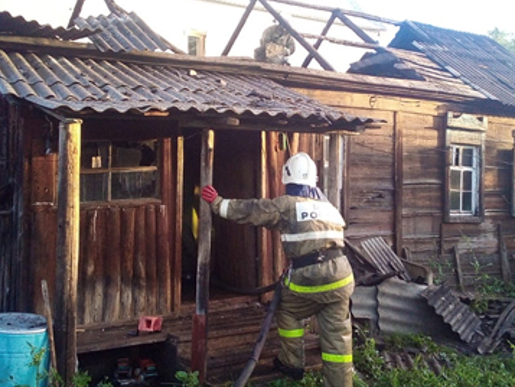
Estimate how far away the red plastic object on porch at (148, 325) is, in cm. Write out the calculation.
Edges: (137, 324), (162, 324)
Physical span ≈ 25.3 cm
Span in the image = 162 - 137 = 25 px
Focal length ≈ 590 px
Distance from the camera = focal length * physical span / span in the image = 590 * 25.3 / 25 = 597.1 cm
